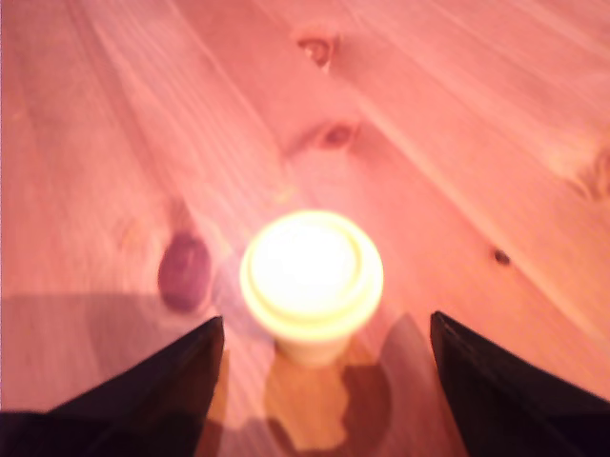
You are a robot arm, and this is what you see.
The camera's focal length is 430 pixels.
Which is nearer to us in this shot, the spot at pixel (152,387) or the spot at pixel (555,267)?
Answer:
The spot at pixel (152,387) is closer.
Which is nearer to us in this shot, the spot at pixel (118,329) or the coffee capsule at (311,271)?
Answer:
The coffee capsule at (311,271) is closer.
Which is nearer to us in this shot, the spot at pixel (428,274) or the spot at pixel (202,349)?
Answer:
The spot at pixel (202,349) is closer.
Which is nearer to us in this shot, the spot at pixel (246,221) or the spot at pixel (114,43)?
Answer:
The spot at pixel (246,221) is closer.
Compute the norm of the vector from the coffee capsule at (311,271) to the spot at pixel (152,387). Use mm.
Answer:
My estimate is 43 millimetres.
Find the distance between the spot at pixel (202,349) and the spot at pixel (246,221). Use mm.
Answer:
It's about 70 millimetres.
